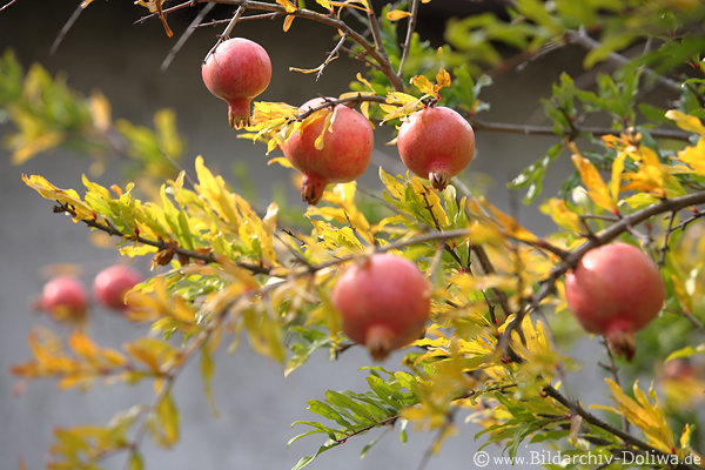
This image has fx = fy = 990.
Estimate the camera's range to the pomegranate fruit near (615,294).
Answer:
66.7 cm
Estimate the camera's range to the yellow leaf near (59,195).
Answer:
85.5 cm
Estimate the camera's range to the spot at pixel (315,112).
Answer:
82.3 cm
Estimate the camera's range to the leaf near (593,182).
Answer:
73.8 cm
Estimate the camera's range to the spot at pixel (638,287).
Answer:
66.9 cm
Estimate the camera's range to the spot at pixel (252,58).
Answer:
88.7 cm
